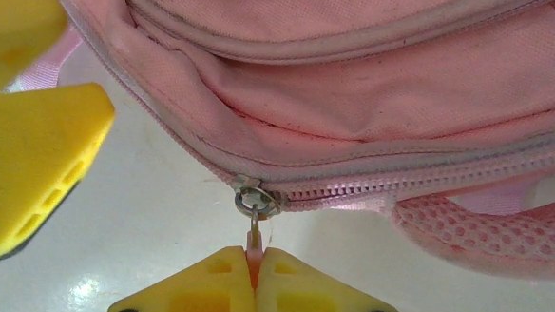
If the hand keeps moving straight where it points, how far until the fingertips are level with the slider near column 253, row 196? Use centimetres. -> 3.3
